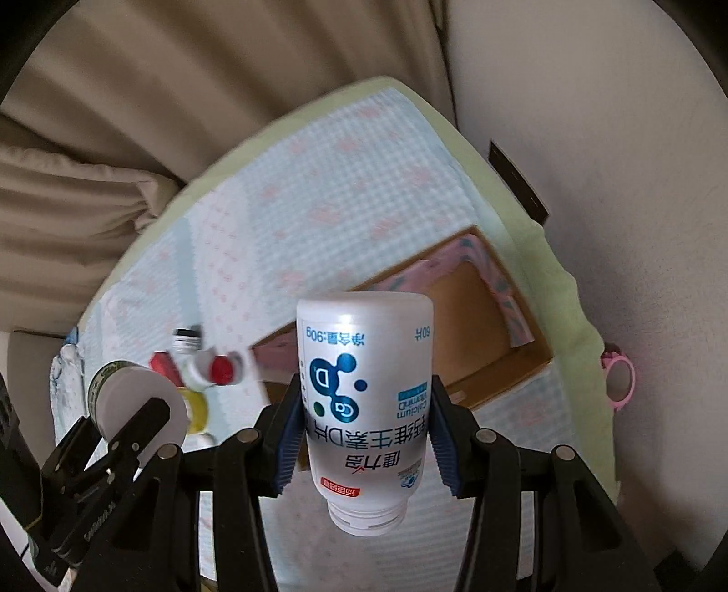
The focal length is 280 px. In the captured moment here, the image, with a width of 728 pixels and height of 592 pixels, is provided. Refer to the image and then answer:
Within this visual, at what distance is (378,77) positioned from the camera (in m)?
0.484

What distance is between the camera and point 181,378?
0.481 meters

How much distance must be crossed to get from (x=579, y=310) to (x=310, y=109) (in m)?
0.649

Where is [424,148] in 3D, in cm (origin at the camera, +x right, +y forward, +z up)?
(9.7, 39.2, 26.0)

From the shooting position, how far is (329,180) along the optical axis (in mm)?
438

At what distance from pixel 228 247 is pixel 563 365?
0.590m

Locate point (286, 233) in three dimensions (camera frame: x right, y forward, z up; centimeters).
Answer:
(-13.0, 44.6, 12.7)

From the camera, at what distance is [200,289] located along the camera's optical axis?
1.623 feet

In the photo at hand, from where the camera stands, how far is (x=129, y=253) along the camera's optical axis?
0.637 metres

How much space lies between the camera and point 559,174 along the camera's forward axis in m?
0.386

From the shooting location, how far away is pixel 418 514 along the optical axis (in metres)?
0.309

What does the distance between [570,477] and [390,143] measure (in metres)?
0.490

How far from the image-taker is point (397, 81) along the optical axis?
1.505ft

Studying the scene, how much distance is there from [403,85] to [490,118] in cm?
21.9

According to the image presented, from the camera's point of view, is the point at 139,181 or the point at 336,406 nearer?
the point at 336,406

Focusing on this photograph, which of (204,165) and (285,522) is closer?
(285,522)

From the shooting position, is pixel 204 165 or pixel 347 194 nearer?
pixel 347 194

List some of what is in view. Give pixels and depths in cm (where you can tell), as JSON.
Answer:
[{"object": "pink tape roll", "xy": [619, 380]}, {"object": "white calcium bottle", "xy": [364, 410], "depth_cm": 8.6}]
